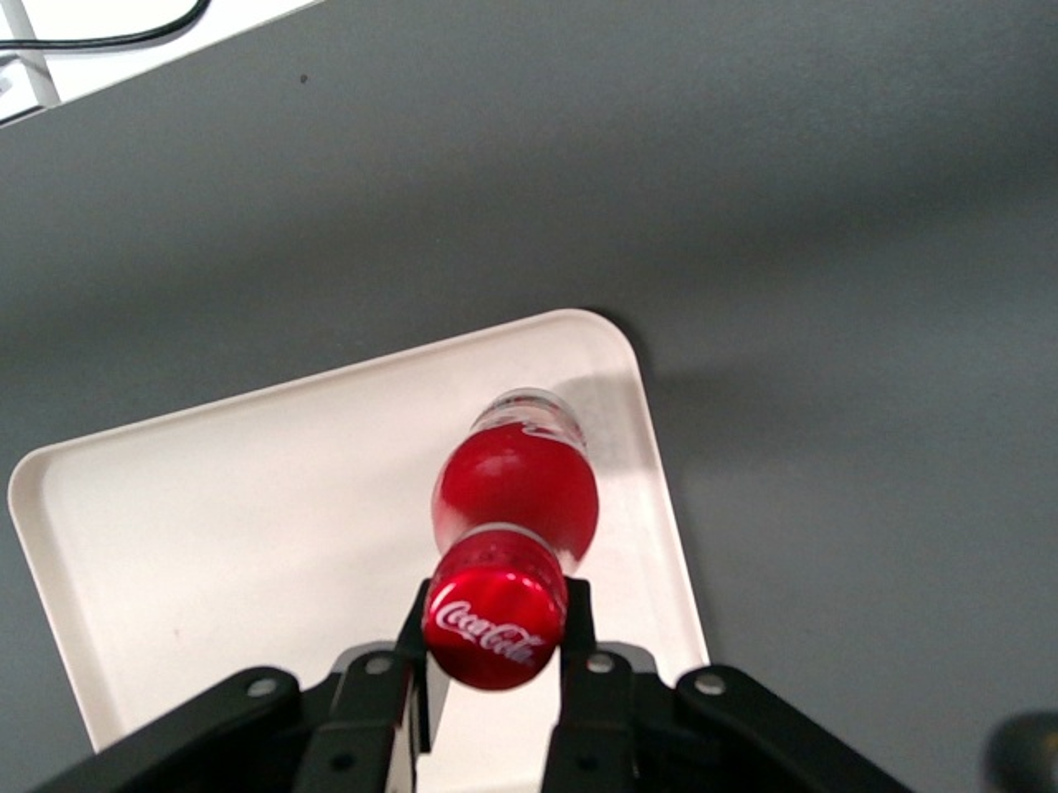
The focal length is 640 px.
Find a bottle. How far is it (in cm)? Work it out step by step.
Position in the image: (516, 494)
Opposite edges: (431, 514), (579, 560)
Size in pixels = sqrt((579 - 431)^2 + (560 - 514)^2) = 155 px
Physical size: about 4.5 cm
Depth = focal length * physical size / size in pixels = 640 * 4.5 / 155 = 18.6 cm
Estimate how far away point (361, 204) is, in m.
0.324
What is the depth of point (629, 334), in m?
0.321
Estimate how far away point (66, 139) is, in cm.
33.3
